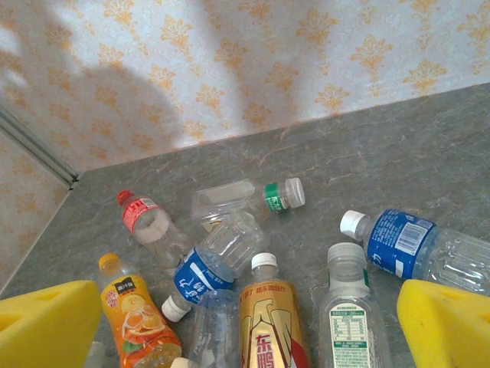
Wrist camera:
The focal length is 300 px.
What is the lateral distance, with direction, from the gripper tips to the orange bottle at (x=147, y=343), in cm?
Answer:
11.0 centimeters to the left, approximately.
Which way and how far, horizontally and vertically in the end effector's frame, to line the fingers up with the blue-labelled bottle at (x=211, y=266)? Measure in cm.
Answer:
To line the gripper up with the blue-labelled bottle at (x=211, y=266) in its own frame, it should move 4.4 centimeters to the left and 17.6 centimeters down.
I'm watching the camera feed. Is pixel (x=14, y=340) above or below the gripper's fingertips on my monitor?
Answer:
In the photo, pixel (x=14, y=340) is below the gripper's fingertips.
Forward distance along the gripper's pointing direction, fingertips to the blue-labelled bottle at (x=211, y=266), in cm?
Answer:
Close to 20.9 centimeters.
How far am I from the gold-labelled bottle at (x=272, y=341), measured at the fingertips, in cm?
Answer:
The gold-labelled bottle at (x=272, y=341) is 20.7 centimeters away.
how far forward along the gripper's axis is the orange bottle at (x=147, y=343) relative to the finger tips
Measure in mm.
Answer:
The orange bottle at (x=147, y=343) is 145 millimeters ahead.
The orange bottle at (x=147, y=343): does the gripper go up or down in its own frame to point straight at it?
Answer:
In gripper coordinates, pointing straight at the orange bottle at (x=147, y=343) requires the gripper to move down.
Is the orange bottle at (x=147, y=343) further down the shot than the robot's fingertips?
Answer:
Yes.
